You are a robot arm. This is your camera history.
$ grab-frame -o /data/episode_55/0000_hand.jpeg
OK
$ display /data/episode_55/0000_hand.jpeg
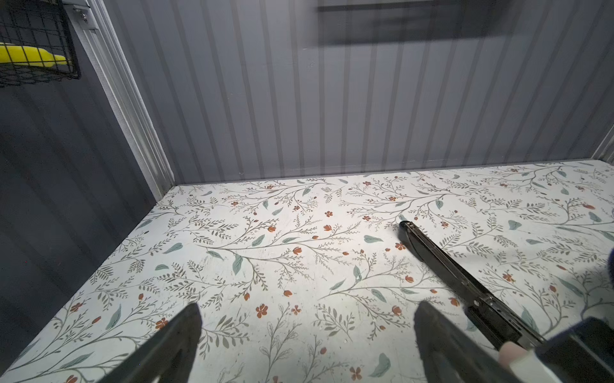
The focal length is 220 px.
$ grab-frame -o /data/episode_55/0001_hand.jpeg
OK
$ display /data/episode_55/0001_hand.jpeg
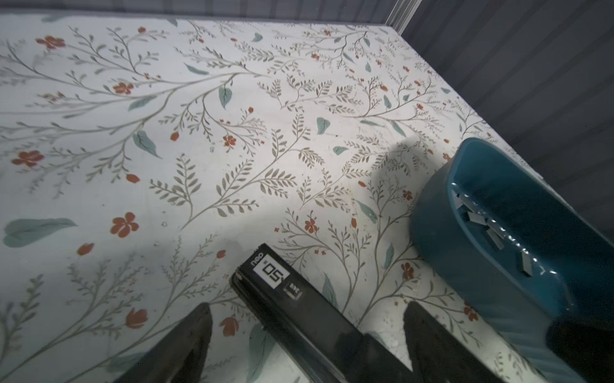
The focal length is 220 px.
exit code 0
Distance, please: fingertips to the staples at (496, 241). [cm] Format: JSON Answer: {"result_cm": 28.7}
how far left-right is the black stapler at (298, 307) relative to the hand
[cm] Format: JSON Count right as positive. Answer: {"right_cm": -0.4}
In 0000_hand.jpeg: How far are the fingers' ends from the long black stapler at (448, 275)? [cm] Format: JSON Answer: {"result_cm": 27.6}
